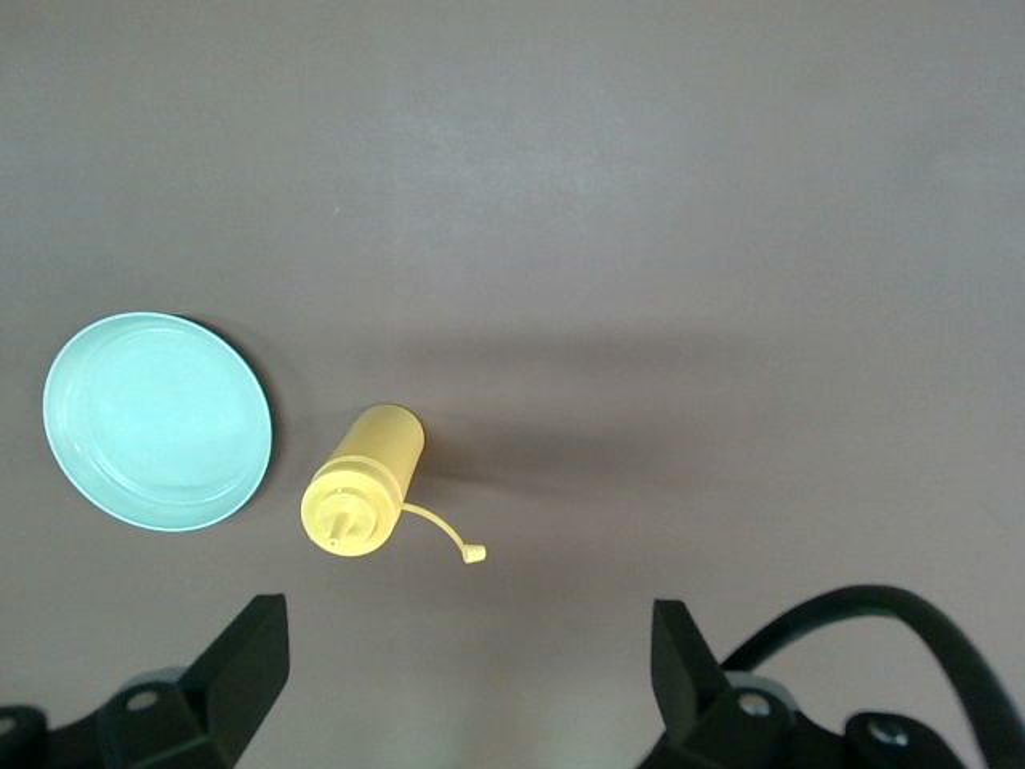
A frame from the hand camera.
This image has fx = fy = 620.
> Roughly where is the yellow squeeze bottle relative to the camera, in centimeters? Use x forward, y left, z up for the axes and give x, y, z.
(39.6, 10.3, -7.3)
